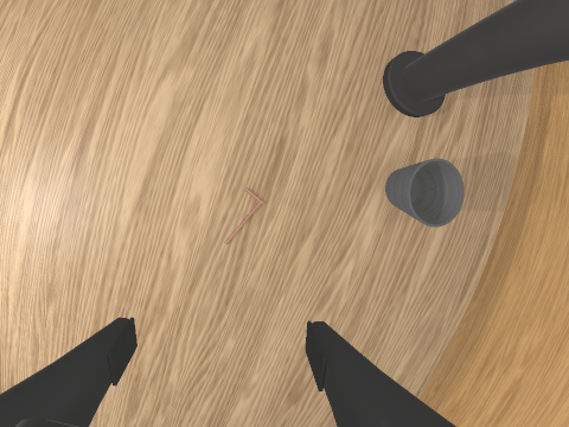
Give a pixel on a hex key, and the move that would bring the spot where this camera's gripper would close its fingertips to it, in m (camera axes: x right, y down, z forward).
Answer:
(248, 216), offset (-0.018, -0.048, 0.285)

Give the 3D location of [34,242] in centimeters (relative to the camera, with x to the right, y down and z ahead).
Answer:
(-35.7, 4.2, 39.7)

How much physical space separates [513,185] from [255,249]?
0.557 m

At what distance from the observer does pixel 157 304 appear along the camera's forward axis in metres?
0.426

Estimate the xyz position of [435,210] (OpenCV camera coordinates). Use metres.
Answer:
(0.185, -0.004, 0.390)

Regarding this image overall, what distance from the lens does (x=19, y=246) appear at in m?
0.394

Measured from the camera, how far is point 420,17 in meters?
0.415

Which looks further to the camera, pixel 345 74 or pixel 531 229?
pixel 531 229

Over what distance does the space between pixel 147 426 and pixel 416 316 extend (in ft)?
1.508

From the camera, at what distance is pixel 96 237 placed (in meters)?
0.407

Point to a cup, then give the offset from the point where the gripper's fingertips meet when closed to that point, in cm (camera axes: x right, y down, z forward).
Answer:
(427,191), offset (21.4, -8.0, 28.6)

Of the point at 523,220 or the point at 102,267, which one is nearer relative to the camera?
the point at 102,267

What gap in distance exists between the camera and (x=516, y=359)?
451 mm

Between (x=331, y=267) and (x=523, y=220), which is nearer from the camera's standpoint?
(x=331, y=267)

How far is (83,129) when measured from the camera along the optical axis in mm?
387

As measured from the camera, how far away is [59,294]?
410 mm

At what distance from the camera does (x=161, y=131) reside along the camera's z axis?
1.312ft

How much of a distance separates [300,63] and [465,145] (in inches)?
10.29

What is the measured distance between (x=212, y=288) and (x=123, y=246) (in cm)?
13.1
